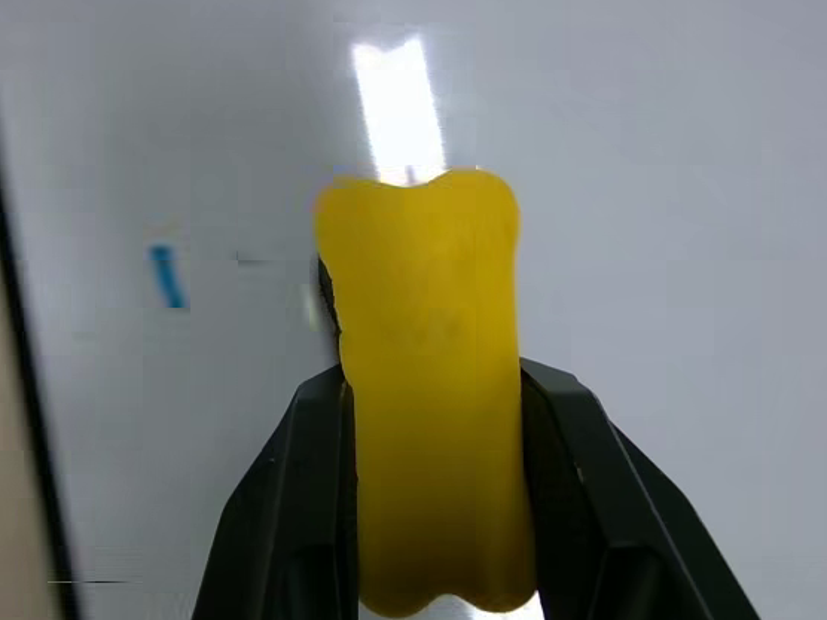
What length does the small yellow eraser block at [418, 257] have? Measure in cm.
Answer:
About 5.9 cm.
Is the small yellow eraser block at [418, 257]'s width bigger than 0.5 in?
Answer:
Yes.
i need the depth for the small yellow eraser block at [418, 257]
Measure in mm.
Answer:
About 88 mm.
